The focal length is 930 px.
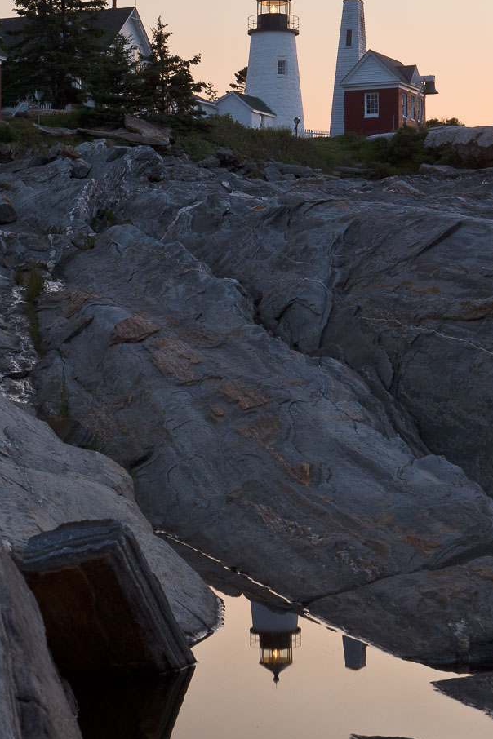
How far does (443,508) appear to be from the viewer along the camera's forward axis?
31.6 feet

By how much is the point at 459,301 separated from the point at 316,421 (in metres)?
3.06

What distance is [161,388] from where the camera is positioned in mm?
11876

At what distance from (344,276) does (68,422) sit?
492cm

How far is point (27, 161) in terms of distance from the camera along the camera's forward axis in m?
22.0

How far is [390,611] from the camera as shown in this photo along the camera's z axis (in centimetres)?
834

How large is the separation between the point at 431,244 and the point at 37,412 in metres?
6.28

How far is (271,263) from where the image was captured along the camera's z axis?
1512 cm

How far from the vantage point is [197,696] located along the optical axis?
23.7ft

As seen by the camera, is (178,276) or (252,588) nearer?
(252,588)

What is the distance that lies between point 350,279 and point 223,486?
4.98 meters

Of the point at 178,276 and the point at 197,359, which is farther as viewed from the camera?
the point at 178,276

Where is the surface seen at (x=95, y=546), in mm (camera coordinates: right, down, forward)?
(-1103, 1288, 6809)

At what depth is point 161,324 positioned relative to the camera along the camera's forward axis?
43.9 feet

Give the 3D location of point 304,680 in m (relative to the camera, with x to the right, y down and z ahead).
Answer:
(0.46, 2.50, 7.62)

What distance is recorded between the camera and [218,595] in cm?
891

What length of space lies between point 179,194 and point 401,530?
10.7m

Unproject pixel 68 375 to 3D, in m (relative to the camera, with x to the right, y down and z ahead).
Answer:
(-2.51, 0.08, 12.94)

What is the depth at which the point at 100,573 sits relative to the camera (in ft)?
22.2

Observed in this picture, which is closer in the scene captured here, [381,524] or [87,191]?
[381,524]

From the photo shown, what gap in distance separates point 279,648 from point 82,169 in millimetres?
14399

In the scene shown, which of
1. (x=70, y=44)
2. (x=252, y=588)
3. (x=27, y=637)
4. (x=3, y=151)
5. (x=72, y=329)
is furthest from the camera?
(x=70, y=44)

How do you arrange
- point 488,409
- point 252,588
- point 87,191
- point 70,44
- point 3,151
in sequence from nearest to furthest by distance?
point 252,588
point 488,409
point 87,191
point 3,151
point 70,44
